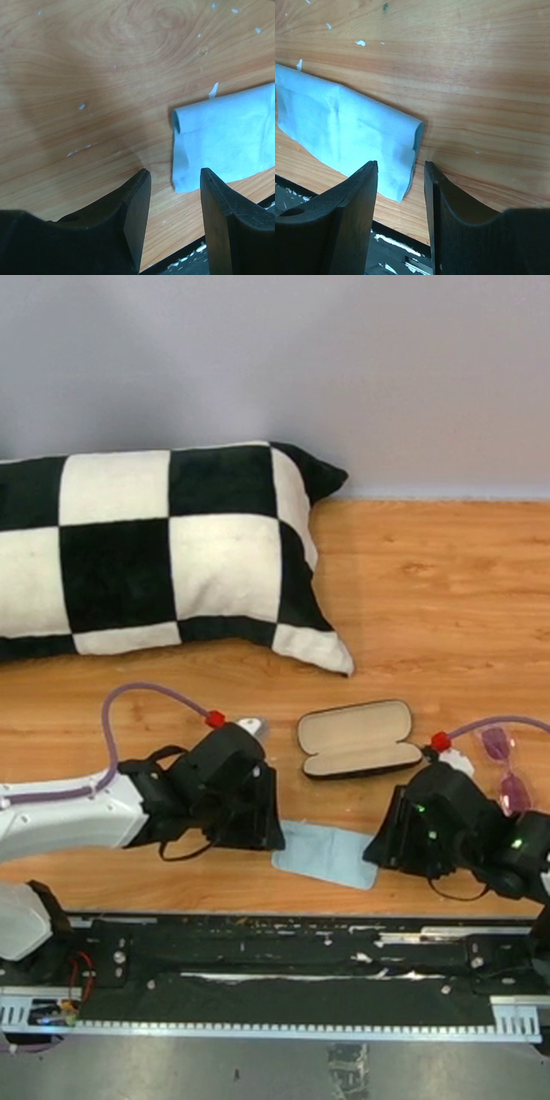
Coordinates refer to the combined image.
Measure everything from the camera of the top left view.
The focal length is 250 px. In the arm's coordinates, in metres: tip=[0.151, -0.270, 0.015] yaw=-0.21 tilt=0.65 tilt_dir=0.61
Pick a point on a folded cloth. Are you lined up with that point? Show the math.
Folded cloth: pixel (254, 134)
Going straight down, the gripper lands at: (166, 163)
Error right in the image ≈ 0.065 m
Error up in the image ≈ 0.010 m
Image right, in the arm's axes = (cos(yaw), sin(yaw)) = (cos(-0.21), sin(-0.21)) = (0.978, -0.208)
Image up, in the arm's axes = (-sin(yaw), cos(yaw)) = (0.208, 0.978)
Move = error right × image right + error up × image up = 0.065 × (0.978, -0.208) + 0.010 × (0.208, 0.978) = (0.066, -0.004) m
Goal = tip + move = (0.151, -0.270) + (0.066, -0.004) = (0.217, -0.274) m
Length of the move = √(0.066² + (-0.004)²) = 0.066 m
Lined up (within 0.02 m)? 0.066 ≥ 0.02, so no
